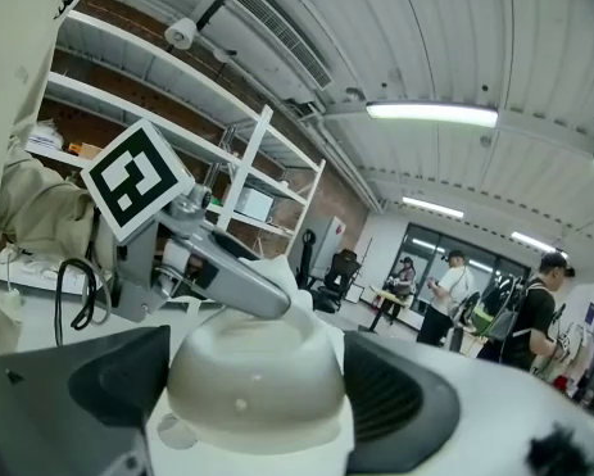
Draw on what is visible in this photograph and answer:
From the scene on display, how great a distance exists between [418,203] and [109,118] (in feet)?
16.23

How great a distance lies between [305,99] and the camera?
6.657ft

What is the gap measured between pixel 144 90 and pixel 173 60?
627mm

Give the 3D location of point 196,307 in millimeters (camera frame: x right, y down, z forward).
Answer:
(-909, 663, 1590)

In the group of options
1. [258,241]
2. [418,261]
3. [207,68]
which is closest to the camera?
[207,68]

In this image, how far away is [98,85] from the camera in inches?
31.93

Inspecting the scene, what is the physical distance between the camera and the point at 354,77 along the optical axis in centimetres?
172.6

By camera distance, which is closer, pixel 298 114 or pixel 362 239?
pixel 298 114

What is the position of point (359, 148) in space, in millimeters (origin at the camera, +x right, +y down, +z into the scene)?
(1196, -1622, 3382)

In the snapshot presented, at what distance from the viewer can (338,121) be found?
9.114ft

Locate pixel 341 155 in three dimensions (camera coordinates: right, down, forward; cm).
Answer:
(78.0, -135.3, 311.9)

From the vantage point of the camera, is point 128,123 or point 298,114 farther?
point 298,114

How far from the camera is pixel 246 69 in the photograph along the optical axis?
1.71 metres

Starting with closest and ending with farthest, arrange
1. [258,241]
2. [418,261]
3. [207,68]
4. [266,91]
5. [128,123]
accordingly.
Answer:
[128,123], [207,68], [266,91], [258,241], [418,261]

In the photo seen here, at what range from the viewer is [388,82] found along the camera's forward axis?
174.1cm

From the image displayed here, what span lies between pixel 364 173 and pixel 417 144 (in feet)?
5.02

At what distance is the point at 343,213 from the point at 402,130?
2360 mm

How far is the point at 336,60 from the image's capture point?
1.67 meters

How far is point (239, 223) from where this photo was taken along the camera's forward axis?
2.44 metres

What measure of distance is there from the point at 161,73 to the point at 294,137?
77.93 inches

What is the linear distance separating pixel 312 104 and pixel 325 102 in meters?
0.30

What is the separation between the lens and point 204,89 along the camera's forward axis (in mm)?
1167

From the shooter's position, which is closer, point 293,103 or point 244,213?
point 244,213
